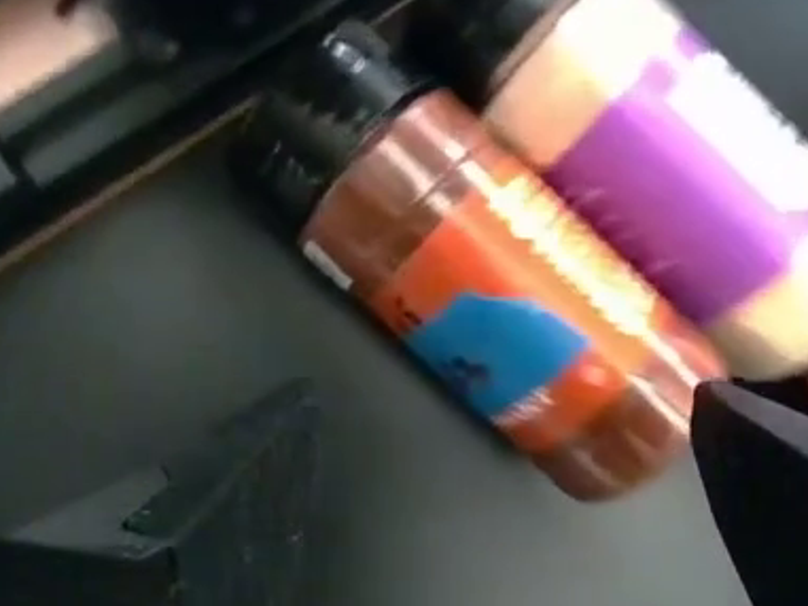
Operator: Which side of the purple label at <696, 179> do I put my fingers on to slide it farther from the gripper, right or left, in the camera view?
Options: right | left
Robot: left
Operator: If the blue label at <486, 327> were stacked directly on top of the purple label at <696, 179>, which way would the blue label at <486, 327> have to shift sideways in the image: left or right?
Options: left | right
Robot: right
